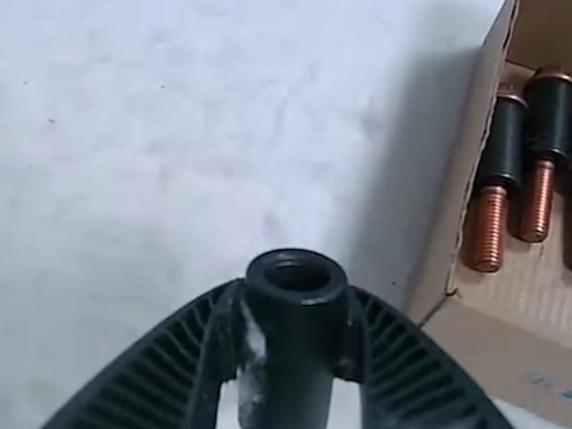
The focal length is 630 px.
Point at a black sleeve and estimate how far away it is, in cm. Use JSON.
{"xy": [294, 352], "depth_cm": 11.7}
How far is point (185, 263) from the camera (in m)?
0.208
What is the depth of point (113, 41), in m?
0.249
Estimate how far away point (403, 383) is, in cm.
10.0
